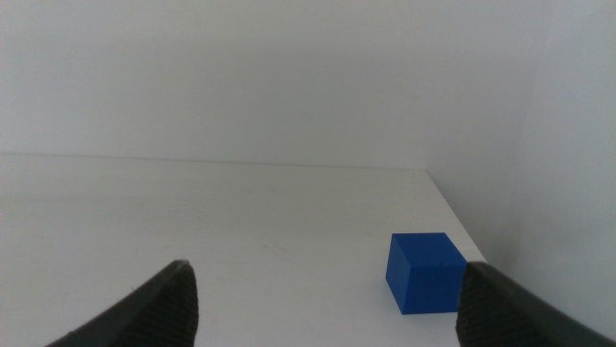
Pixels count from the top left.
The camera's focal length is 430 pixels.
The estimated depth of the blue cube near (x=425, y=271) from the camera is 14.0 in.
